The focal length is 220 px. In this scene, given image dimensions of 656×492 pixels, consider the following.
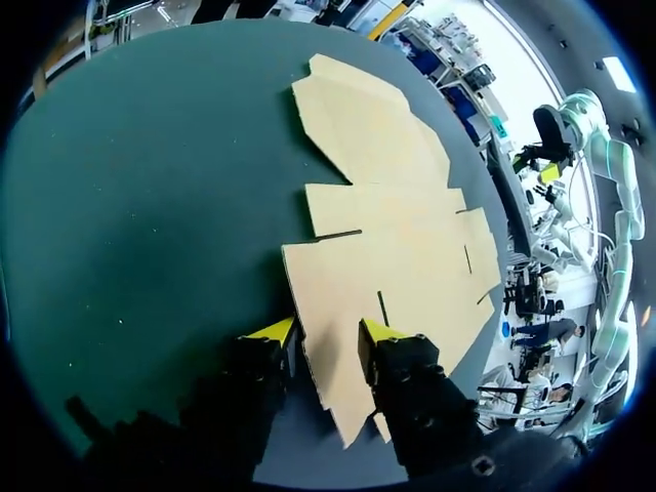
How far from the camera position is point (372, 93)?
0.24 metres

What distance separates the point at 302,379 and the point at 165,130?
0.19 meters

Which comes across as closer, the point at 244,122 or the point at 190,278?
the point at 190,278

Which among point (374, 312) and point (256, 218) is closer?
point (256, 218)

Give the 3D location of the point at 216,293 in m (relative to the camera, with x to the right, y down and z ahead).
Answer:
(-0.060, 0.028, 0.102)

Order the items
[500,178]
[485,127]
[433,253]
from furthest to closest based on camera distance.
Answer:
[485,127], [500,178], [433,253]

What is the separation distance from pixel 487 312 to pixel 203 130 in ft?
1.40

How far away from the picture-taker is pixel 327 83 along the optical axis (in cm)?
19.2

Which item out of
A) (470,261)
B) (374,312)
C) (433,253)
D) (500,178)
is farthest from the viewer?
(500,178)

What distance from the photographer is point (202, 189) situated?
110 mm

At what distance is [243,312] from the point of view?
10.7 cm

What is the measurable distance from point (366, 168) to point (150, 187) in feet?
0.56

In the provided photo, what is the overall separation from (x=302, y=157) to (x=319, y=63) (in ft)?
0.51

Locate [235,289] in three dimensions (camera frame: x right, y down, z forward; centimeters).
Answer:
(-5.1, 2.7, 10.8)

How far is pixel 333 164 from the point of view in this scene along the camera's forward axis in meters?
0.17

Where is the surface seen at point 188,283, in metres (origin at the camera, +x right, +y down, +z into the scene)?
(-0.074, 0.023, 0.095)

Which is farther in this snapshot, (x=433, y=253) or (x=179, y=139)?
(x=433, y=253)

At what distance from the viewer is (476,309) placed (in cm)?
25.1

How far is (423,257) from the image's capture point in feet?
0.66

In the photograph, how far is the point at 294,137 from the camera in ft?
0.51

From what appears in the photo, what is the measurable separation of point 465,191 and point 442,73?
4225 mm

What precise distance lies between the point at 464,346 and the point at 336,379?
204 mm

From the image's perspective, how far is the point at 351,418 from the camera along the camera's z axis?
114 mm
